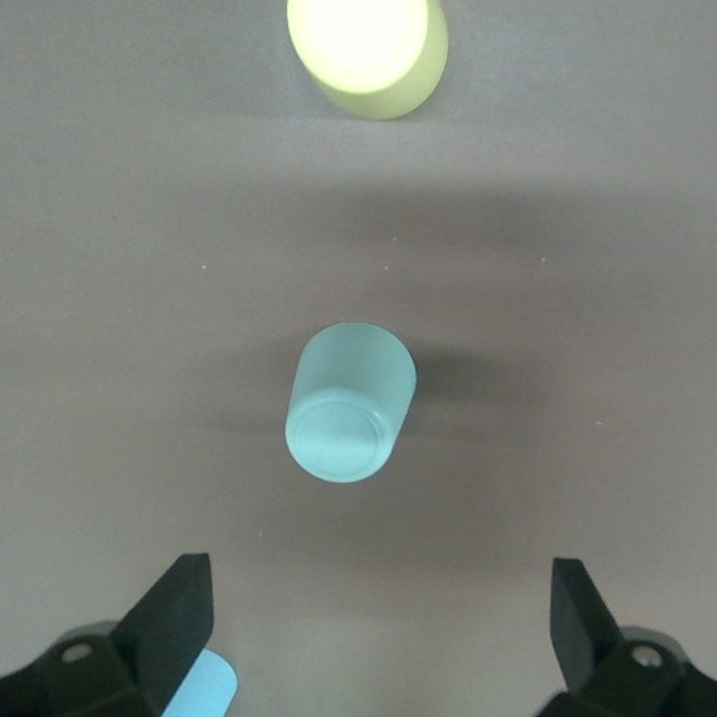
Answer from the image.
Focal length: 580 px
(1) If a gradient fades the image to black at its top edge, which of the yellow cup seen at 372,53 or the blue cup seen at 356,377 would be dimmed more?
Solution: the yellow cup
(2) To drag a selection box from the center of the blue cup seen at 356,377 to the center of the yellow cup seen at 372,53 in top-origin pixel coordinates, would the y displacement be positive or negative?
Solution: negative
